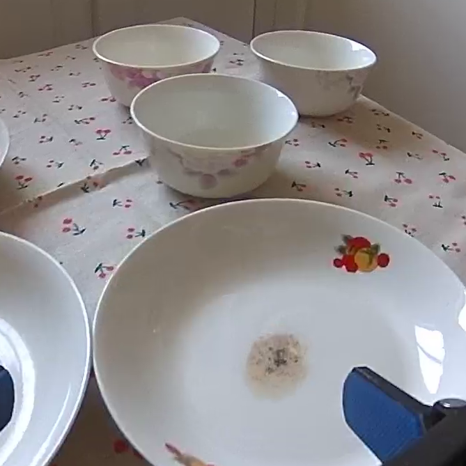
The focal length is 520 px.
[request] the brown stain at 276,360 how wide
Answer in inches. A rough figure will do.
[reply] roughly 1 inch
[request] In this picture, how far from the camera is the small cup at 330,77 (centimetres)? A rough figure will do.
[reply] roughly 38 centimetres
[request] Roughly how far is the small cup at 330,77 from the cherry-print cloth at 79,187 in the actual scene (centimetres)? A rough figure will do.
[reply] roughly 21 centimetres
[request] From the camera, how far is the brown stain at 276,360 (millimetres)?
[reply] roughly 237 millimetres
